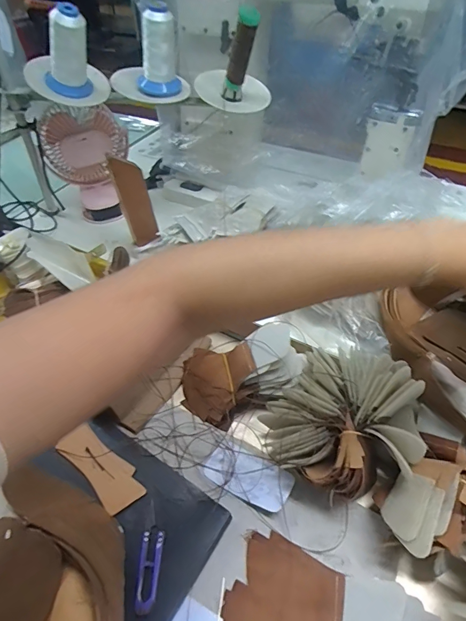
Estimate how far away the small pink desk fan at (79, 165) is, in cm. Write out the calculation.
Edges: (96, 105), (96, 222)
Physical size: about 22.4 cm
Apparent size = 222 - 105 = 117 px
Focal length: about 390 px
Distance from the camera = focal length * physical size / apparent size = 390 * 22.4 / 117 = 74.7 cm
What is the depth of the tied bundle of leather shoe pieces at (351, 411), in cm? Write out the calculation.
Edges: (264, 443), (425, 443)
Physical size: about 18.3 cm
Apparent size = 425 - 264 = 161 px
Distance from the camera = focal length * physical size / apparent size = 390 * 18.3 / 161 = 44.3 cm
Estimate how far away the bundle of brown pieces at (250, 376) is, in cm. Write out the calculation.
Edges: (183, 405), (291, 337)
Physical size: about 16.6 cm
Apparent size = sqrt((291 - 183)^2 + (405 - 337)^2) = 128 px
Distance from the camera = focal length * physical size / apparent size = 390 * 16.6 / 128 = 50.6 cm
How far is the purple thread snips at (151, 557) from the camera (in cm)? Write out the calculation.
Edges: (153, 501), (137, 616)
Physical size: about 11.8 cm
Apparent size = sqrt((153 - 137)^2 + (616 - 501)^2) = 116 px
Distance from the camera = focal length * physical size / apparent size = 390 * 11.8 / 116 = 39.7 cm
